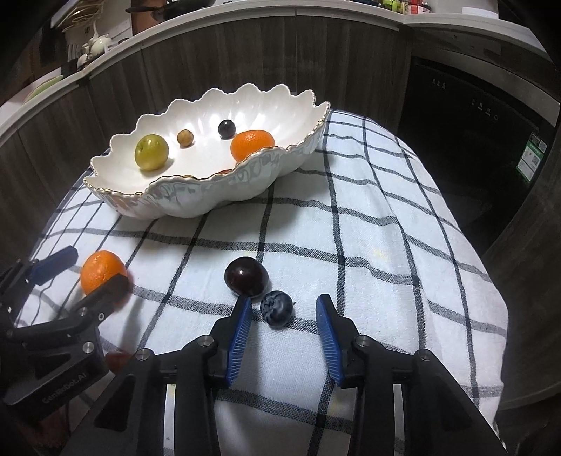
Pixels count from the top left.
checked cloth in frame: Y
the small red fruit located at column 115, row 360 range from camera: 91 mm
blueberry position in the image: column 276, row 309
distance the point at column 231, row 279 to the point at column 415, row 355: 109 mm
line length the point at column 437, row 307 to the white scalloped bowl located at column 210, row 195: 176 mm
